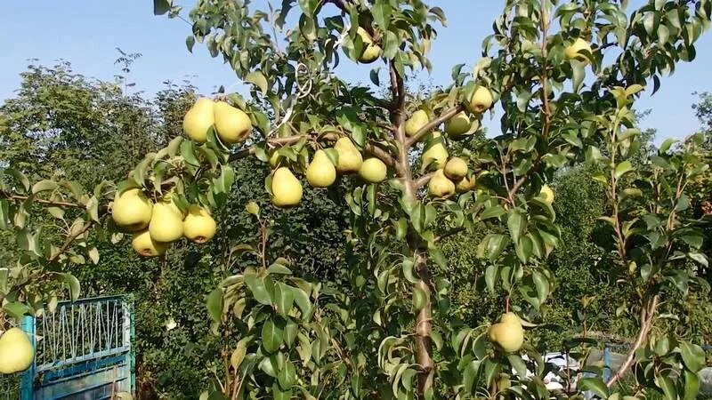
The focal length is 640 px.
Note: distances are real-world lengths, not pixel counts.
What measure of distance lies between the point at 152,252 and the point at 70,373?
12.5ft

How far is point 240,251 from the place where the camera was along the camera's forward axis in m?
1.77

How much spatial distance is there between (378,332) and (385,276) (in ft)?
1.35

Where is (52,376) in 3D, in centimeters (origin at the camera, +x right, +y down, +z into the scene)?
(-211, 123, 448)

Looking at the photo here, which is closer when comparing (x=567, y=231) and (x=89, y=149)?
(x=567, y=231)

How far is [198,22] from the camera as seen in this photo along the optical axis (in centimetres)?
188

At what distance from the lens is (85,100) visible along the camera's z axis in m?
8.30

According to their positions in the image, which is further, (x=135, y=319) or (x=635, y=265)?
(x=135, y=319)

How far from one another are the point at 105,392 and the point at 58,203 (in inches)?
163

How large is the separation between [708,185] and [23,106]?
27.6 ft

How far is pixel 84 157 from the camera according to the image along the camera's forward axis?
8117 millimetres

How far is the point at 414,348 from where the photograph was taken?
64.4 inches

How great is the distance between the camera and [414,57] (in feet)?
5.74

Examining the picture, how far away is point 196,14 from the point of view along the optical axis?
1.91 meters

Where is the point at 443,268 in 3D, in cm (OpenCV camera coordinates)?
(22, 17, 161)

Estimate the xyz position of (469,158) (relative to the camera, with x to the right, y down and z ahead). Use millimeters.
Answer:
(312, -114, 1767)

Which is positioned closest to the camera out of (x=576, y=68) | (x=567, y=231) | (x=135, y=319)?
(x=576, y=68)

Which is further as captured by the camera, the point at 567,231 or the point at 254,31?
the point at 567,231

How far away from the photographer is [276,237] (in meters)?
4.13

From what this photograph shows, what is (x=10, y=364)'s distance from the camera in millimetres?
1309

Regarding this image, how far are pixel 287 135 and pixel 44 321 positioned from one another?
3718 millimetres

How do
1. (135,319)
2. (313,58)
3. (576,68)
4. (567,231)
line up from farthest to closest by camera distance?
1. (567,231)
2. (135,319)
3. (313,58)
4. (576,68)

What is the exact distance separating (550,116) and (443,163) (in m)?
0.36
